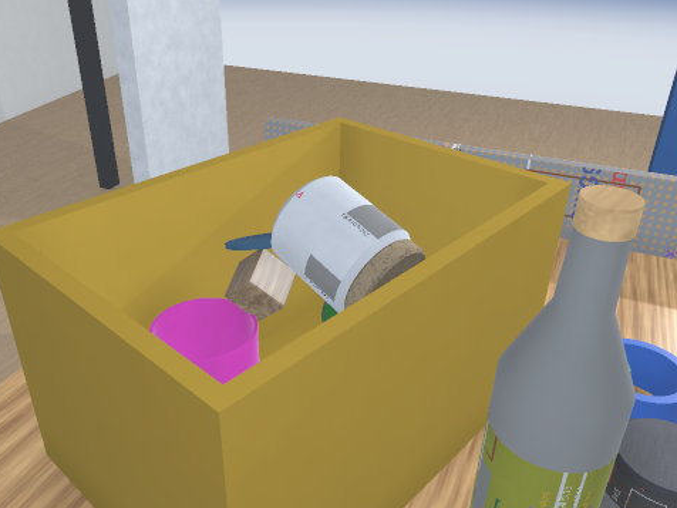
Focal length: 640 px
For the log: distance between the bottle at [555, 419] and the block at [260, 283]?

That's roughly 254 millimeters.

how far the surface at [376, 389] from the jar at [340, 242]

About 100 millimeters apart.

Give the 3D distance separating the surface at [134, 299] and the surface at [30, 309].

Roughly 120 millimeters.

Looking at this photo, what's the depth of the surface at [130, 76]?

About 2358 millimeters from the camera.

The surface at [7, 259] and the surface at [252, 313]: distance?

196 millimeters or so.

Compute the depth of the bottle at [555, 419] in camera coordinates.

That's 345 millimeters.

